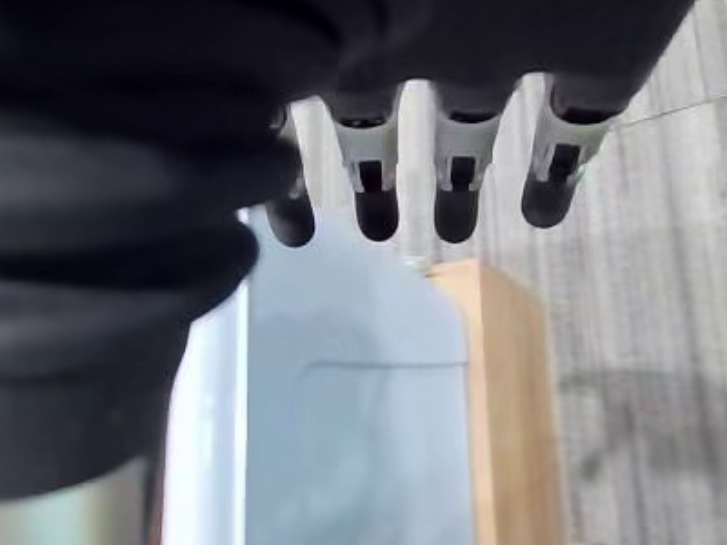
> Say which is nearer to the lens: point (297, 360) or point (606, 471).
[A] point (297, 360)
[B] point (606, 471)
A
> I want to know how far point (229, 80) is from point (297, 360).
[A] 8.3 centimeters
[B] 14.2 centimeters
[C] 24.2 centimeters
[D] 4.8 centimeters
C
> Report the depth value at point (229, 80).
[A] 3.9 centimeters
[B] 1.4 centimeters
[C] 6.3 centimeters
[D] 2.4 centimeters
C
> Give me the range from the camera to point (635, 313).
[A] 61.4 centimeters
[B] 89.4 centimeters
A
> Find the depth of point (253, 484).
[A] 16.8 centimeters
[B] 25.7 centimeters
B
